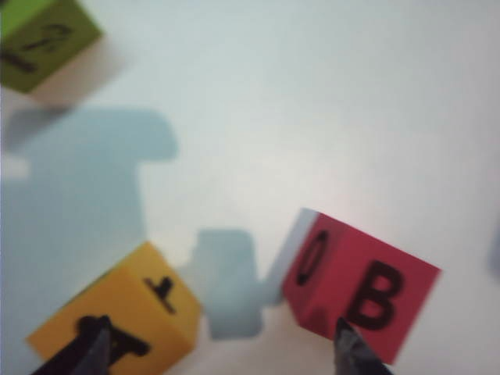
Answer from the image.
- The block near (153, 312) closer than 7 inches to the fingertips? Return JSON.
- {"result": true}
